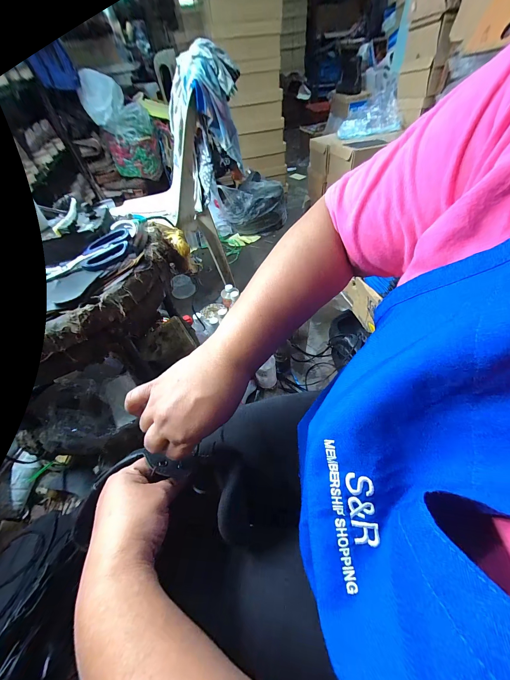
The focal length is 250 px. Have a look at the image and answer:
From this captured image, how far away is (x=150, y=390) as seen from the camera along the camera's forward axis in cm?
24.6

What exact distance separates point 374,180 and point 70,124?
168.2 cm

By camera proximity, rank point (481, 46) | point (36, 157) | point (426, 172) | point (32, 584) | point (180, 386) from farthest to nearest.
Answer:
point (36, 157) → point (481, 46) → point (32, 584) → point (180, 386) → point (426, 172)

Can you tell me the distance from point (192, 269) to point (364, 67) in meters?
2.298

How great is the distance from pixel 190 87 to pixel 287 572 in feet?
3.083

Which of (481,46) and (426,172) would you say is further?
(481,46)

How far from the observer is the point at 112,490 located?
0.735 ft

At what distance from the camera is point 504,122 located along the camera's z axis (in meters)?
0.132

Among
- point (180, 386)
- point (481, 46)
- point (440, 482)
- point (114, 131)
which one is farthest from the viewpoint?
point (114, 131)

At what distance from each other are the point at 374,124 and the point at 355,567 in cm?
142.3

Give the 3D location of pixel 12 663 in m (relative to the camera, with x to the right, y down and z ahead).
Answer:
(-0.350, 0.467, 0.365)

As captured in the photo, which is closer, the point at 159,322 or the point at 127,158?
the point at 159,322

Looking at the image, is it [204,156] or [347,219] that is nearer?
[347,219]

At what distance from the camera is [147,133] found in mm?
1320

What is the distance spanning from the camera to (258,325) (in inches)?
9.47

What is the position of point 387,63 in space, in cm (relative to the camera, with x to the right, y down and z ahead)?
(85.0, -177.2, 161.9)

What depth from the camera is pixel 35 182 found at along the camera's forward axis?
3.086 feet

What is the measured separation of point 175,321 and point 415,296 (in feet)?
1.771

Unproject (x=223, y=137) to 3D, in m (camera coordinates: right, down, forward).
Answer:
(-0.093, -0.586, 0.731)

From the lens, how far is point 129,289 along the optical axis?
14.01 inches

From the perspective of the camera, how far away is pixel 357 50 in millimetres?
1820

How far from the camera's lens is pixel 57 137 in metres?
1.147

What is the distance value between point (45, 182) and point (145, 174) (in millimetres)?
618
